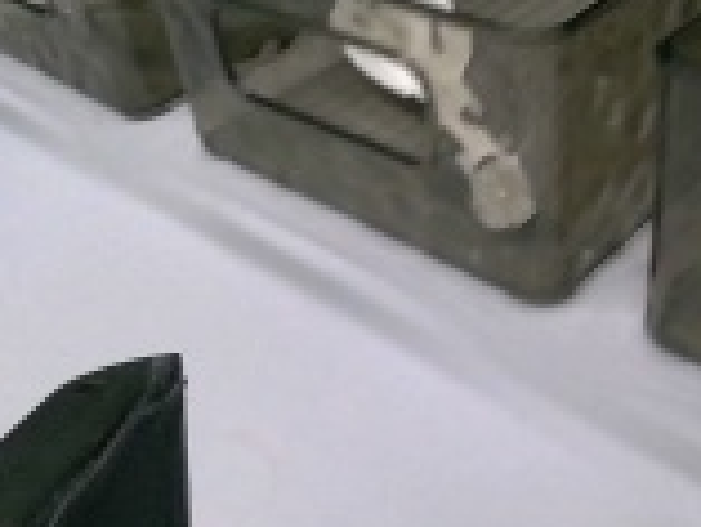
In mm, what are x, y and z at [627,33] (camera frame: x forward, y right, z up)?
(222, 64, 53)

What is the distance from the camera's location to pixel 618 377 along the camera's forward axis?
22.6 centimetres

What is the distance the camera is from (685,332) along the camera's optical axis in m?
0.221

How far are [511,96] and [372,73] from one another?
12.0cm

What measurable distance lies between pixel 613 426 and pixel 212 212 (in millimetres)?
148

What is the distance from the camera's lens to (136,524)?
0.081 m

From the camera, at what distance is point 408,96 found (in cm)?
32.3

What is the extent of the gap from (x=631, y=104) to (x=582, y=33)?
32 millimetres

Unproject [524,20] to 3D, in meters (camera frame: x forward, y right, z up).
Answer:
(0.376, 0.068, 0.093)

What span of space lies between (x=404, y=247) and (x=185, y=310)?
2.50 inches

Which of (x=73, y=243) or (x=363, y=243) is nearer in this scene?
(x=363, y=243)

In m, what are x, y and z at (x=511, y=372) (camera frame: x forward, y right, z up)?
(0.233, 0.040, -0.027)

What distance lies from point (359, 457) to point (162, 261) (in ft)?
0.333

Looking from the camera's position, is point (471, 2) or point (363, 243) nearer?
point (363, 243)

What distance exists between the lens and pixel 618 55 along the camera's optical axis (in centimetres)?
22.4

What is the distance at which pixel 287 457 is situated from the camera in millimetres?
226

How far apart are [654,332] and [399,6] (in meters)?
0.097

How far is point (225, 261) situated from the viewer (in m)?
0.288

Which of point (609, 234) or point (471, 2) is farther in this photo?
point (471, 2)

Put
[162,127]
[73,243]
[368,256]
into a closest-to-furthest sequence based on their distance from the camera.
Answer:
1. [368,256]
2. [73,243]
3. [162,127]

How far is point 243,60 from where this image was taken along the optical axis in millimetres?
328

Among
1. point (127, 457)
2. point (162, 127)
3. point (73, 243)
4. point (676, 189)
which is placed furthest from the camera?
point (162, 127)

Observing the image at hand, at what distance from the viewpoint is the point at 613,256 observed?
0.258 metres
